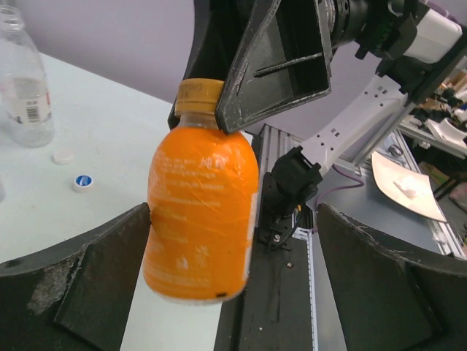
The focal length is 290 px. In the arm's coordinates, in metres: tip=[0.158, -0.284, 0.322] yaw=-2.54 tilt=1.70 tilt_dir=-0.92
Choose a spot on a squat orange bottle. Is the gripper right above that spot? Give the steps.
Squat orange bottle: pixel (203, 173)
Spot straight below the gripper: (232, 211)
Gap right in the picture: about -0.019 m
Gap up in the picture: about 0.007 m
Picture right, in the arm's axes = (cos(yaw), sin(yaw)) = (cos(-2.54), sin(-2.54)) = (-0.824, -0.566)
Picture up, in the arm's axes = (-sin(yaw), cos(yaw)) = (0.566, -0.824)
Move = gap right * picture right + gap up * picture up = -0.019 * (-0.824, -0.566) + 0.007 * (0.566, -0.824) = (0.020, 0.005) m
New position = tip + move = (0.158, -0.284) + (0.020, 0.005) = (0.178, -0.279) m
Distance to move = sqrt(0.020^2 + 0.005^2) = 0.021 m
Lined up (within 0.02 m)? 0.021 >= 0.02, so no
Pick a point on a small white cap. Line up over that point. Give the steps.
Small white cap: pixel (83, 183)
Spot straight below the gripper: (232, 211)
Gap right in the picture: about -0.174 m
Gap up in the picture: about 0.250 m
Picture right, in the arm's axes = (cos(yaw), sin(yaw)) = (cos(-2.54), sin(-2.54)) = (-0.824, -0.566)
Picture up, in the arm's axes = (-sin(yaw), cos(yaw)) = (0.566, -0.824)
Move = gap right * picture right + gap up * picture up = -0.174 * (-0.824, -0.566) + 0.250 * (0.566, -0.824) = (0.285, -0.108) m
New position = tip + move = (0.158, -0.284) + (0.285, -0.108) = (0.443, -0.392) m
Distance to move = sqrt(0.285^2 + (-0.108)^2) = 0.305 m
Lined up already (within 0.02 m)? 0.305 >= 0.02, so no
